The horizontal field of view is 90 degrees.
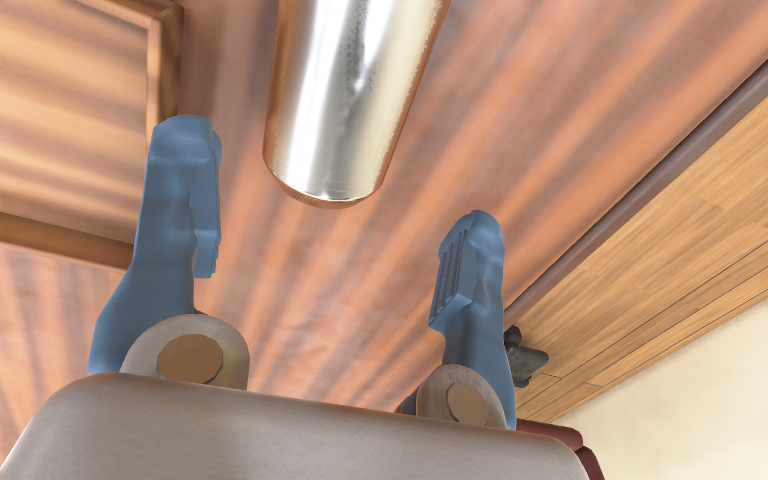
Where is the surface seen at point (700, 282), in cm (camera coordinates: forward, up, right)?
(151.3, -16.7, 124.5)

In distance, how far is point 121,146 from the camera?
9.04 inches

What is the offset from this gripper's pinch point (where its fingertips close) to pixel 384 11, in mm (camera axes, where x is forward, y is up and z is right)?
(10, 64, 13)

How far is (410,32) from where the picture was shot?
5.54 inches

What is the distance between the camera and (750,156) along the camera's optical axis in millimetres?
1127

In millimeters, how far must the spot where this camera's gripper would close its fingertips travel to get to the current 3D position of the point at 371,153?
59

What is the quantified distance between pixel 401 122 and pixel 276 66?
2.28 inches

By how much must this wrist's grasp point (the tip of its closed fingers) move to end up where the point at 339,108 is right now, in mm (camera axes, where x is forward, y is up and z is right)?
(33, 38, -5)

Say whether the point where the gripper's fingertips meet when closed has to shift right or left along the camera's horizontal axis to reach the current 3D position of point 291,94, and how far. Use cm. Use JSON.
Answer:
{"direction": "left", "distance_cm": 2.5}

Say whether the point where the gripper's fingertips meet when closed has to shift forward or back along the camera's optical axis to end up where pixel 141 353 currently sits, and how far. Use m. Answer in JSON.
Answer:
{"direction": "back", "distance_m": 0.064}

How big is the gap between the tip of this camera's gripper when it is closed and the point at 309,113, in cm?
5.5

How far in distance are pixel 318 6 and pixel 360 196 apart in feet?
0.28

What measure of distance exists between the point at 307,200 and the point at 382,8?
91 mm

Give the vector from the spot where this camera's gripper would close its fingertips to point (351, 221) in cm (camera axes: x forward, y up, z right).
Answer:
(15.9, -0.1, -1.1)

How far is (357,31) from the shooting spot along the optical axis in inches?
5.33

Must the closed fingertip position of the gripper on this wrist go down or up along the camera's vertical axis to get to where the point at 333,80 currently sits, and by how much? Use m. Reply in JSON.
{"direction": "up", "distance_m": 0.047}

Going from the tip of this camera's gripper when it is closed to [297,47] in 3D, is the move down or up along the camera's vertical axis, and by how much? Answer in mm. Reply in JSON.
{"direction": "up", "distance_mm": 58}

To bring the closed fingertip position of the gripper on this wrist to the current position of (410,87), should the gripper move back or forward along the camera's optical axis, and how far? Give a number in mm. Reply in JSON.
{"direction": "forward", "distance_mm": 40}

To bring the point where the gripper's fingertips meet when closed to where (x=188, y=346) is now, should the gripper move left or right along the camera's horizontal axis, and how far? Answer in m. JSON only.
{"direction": "left", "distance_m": 0.018}

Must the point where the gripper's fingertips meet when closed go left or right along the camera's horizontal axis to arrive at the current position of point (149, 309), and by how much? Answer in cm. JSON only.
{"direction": "left", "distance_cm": 2.7}
